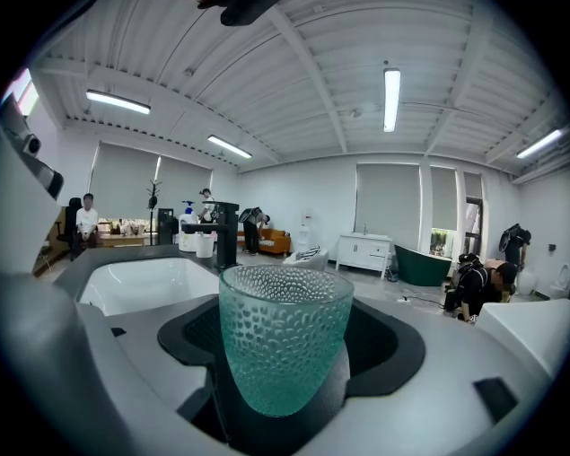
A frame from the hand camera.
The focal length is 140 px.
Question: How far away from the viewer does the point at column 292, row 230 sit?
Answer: Depth: 377.3 cm.

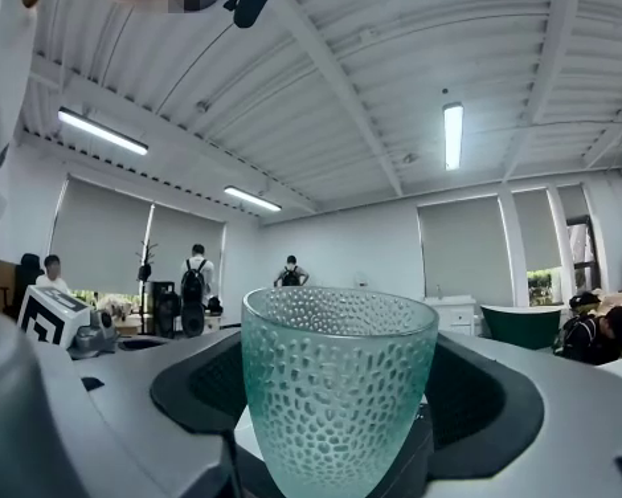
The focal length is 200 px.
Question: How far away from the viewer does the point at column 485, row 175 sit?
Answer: Depth: 248.0 cm.

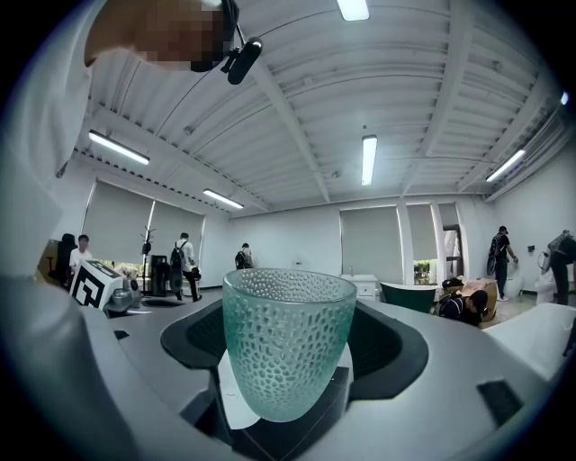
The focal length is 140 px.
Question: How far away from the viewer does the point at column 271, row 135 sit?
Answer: Depth: 171.3 cm.

